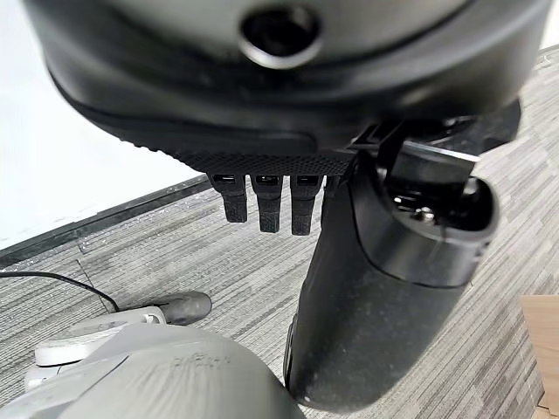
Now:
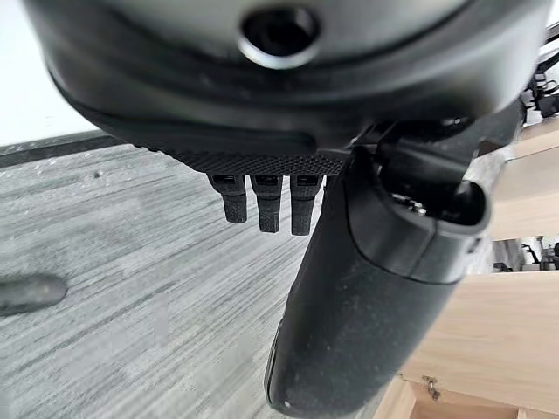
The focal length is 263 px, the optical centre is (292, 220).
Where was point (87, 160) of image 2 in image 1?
hidden
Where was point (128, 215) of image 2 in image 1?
[251, 237]
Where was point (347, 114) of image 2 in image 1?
on the gripper
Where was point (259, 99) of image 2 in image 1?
on the gripper
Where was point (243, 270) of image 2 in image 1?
hidden
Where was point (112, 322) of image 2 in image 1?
[245, 333]
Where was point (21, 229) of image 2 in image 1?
[177, 254]
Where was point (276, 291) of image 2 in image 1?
hidden
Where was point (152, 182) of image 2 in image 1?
hidden
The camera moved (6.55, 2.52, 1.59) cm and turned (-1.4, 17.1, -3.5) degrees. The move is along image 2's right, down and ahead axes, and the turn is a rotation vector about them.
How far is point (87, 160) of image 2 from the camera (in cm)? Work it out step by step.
Same point in image 1: hidden, so can't triangulate
Depth ~ 52.9 cm
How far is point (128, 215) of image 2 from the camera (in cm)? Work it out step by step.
Same point in image 1: (251, 237)
Lens distortion: small
Corrected for the turn = (251, 237) rotated by (1.4, -17.1, 3.5) degrees = (163, 227)
Disparity in x = 163 - 128 = 35 px
Pixels from centre = 163 - 292 = -129 px
Depth = (focal length * move right - pixels from centre * move ahead) / disparity = (263 * 6.55 - (-129) * 1.59) / 35 = (1722.65 - (-205.11)) / 35 = 1927.76 / 35 = 55.1 cm
